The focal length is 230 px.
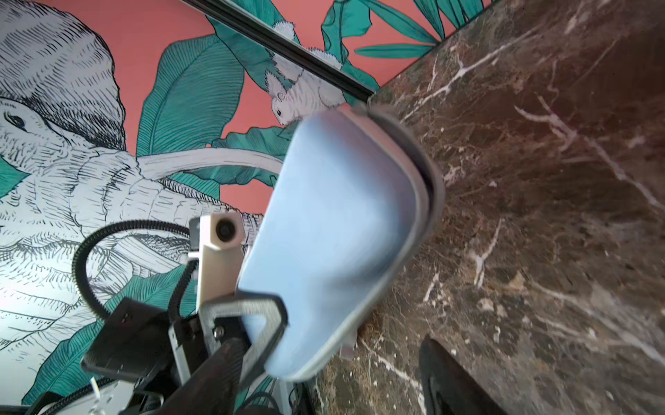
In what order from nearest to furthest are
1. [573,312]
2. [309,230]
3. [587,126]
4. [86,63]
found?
[309,230] < [573,312] < [587,126] < [86,63]

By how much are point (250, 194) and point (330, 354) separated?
0.569 metres

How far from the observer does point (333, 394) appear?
0.435 metres

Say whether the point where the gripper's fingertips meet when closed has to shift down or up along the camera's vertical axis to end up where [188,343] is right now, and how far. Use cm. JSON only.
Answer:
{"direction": "down", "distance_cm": 4.0}

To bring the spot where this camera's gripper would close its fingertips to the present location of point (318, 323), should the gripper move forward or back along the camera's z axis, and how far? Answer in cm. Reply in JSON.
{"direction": "forward", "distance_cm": 3.1}

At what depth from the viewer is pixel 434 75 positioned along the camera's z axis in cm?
41.9

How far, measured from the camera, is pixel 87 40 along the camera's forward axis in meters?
0.502

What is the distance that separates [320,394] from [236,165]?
54.2 cm

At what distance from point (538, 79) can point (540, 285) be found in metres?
0.200

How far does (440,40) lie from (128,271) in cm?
86.1

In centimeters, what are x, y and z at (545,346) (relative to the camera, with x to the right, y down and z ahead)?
(17.1, 9.8, 18.3)

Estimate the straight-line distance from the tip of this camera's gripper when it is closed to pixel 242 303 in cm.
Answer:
8.4

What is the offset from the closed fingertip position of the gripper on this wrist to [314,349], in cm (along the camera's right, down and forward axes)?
(-0.9, 2.4, 4.1)

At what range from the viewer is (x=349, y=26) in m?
0.517

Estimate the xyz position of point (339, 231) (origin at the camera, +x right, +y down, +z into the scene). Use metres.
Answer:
(0.004, 0.007, 0.098)

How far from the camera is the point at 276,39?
61.7 centimetres

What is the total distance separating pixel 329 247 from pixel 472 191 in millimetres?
253

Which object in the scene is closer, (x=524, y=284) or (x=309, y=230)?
(x=309, y=230)

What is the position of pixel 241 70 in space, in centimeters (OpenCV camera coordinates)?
(-23.0, -35.4, 61.5)

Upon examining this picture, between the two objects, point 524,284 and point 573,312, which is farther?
point 524,284

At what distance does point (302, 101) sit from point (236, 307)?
63.2 centimetres

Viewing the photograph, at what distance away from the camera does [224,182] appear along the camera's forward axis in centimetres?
62.4

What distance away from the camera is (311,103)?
68.5 centimetres

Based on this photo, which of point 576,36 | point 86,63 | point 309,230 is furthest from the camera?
point 86,63

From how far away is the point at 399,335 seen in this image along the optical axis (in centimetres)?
32.6

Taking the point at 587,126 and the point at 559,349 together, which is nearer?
the point at 559,349

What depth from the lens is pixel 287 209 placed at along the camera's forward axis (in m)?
0.117
